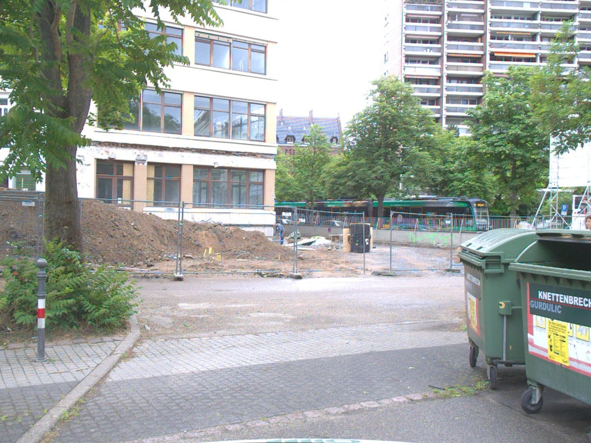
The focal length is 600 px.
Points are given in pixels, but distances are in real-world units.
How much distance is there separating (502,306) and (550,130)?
329 inches

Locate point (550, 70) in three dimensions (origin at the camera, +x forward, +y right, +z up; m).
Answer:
(13.09, 5.54, 3.13)

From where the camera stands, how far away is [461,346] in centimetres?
768

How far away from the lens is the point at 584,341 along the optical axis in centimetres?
443

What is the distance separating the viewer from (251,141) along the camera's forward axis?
126 ft

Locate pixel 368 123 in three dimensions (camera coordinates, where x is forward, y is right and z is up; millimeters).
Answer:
(48132, 5903, 7569)

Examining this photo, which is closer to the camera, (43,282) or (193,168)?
(43,282)

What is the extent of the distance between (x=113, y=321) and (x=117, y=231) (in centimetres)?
1414

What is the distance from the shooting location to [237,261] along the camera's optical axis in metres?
22.1

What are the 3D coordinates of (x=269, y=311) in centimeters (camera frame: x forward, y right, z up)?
(1067, -47, -153)

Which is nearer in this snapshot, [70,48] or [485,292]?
[485,292]

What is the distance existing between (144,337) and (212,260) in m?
14.7

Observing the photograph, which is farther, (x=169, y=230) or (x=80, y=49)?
(x=169, y=230)

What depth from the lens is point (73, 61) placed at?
8.25m

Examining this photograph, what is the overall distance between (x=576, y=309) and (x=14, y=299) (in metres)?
6.22

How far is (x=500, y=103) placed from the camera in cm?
3805

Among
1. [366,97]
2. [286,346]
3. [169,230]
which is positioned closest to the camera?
[286,346]

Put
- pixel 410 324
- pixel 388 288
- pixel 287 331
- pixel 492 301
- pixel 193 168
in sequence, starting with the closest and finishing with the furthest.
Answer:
pixel 492 301
pixel 287 331
pixel 410 324
pixel 388 288
pixel 193 168

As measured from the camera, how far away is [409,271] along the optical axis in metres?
21.3

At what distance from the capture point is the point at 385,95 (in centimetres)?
4893

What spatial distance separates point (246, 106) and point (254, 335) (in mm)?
32761

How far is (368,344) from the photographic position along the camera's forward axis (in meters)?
7.69

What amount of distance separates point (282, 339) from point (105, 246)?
13.5 metres
